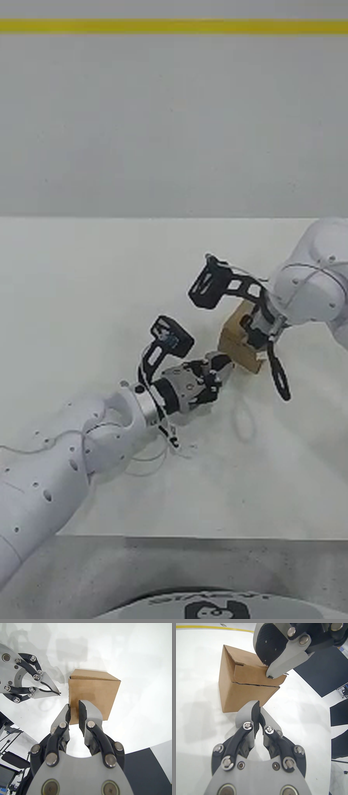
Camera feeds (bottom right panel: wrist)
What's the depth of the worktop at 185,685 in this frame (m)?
0.141
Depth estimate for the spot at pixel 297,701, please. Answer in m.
0.303
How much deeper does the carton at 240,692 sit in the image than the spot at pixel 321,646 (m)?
0.048
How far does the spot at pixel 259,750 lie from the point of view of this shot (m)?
0.153
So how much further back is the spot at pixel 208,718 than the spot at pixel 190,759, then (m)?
0.036
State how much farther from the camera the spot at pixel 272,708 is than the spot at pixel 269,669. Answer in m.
0.128
